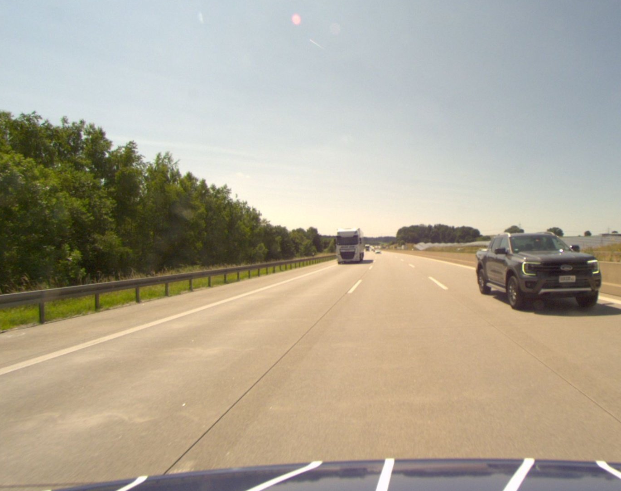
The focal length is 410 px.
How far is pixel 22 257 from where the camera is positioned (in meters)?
19.6

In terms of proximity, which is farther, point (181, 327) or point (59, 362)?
point (181, 327)

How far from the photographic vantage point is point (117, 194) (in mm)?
39110

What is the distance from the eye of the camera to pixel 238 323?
10303 millimetres

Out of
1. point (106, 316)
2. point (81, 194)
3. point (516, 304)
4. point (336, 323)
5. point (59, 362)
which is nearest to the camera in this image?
point (59, 362)

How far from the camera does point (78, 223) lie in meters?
31.6

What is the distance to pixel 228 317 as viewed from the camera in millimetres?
11570

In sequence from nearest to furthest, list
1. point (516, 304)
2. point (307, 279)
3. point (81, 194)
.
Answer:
1. point (516, 304)
2. point (307, 279)
3. point (81, 194)

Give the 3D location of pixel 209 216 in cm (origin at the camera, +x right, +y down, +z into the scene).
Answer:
(-1183, -353, 5541)

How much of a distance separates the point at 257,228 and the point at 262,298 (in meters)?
62.8

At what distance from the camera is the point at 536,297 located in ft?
36.9

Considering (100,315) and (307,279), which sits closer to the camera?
(100,315)

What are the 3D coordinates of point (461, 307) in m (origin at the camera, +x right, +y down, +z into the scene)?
(4.09, 1.66, 10.40)

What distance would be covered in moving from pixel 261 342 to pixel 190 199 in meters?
41.5

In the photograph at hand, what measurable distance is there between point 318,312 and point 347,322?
1.89m

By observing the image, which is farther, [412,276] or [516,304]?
[412,276]

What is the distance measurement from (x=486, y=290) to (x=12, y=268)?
18.5 m

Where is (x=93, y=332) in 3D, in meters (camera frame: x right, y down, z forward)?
(-4.77, 1.99, 10.56)

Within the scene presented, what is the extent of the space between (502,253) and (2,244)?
18.3m

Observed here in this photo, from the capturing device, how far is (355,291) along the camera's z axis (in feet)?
52.6

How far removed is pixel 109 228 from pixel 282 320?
82.9 feet

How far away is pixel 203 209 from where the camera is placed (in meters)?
52.5

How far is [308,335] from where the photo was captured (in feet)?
27.1
